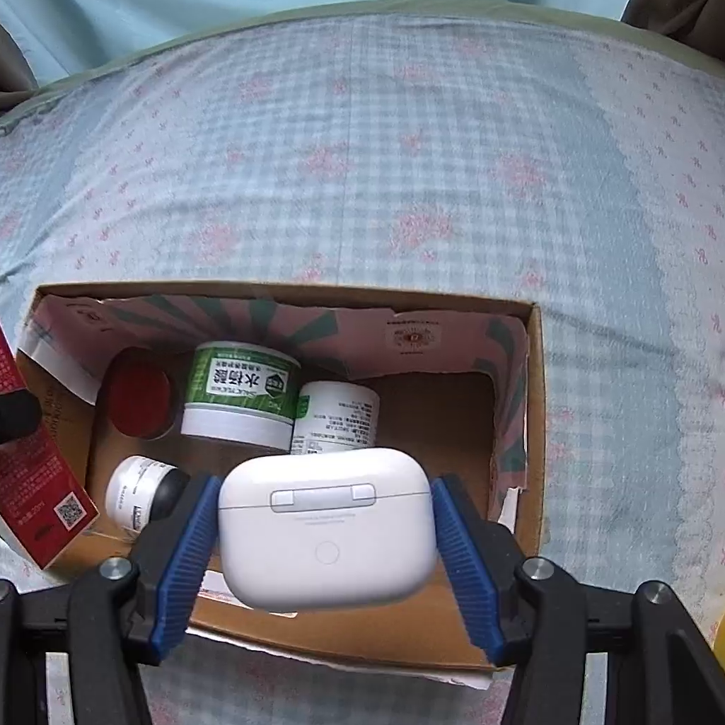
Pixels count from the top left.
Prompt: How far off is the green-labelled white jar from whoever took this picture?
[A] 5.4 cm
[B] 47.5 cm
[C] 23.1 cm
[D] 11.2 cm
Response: C

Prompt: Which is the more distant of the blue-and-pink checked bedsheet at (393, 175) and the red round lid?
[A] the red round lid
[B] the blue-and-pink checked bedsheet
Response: B

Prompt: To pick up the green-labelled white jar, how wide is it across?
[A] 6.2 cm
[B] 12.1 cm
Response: A

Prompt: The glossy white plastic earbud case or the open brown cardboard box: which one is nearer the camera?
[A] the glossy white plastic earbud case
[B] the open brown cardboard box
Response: A

